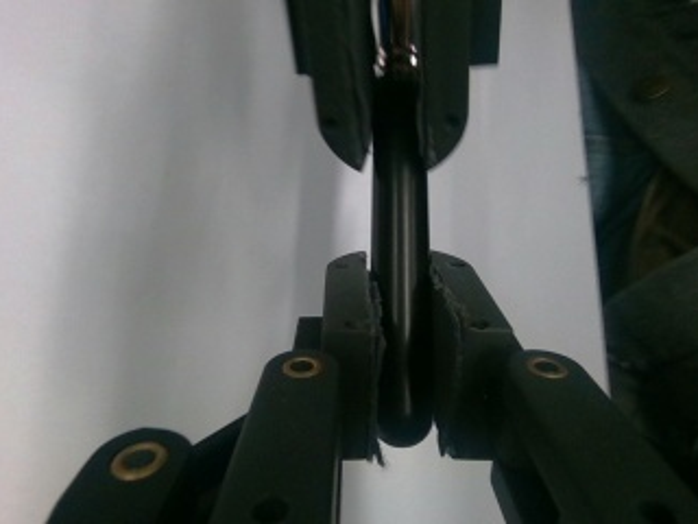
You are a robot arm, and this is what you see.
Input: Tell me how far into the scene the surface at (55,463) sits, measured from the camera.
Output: 15.6 cm.
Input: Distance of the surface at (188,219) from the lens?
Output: 17.1 cm.
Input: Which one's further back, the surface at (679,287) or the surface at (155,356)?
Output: The surface at (679,287).
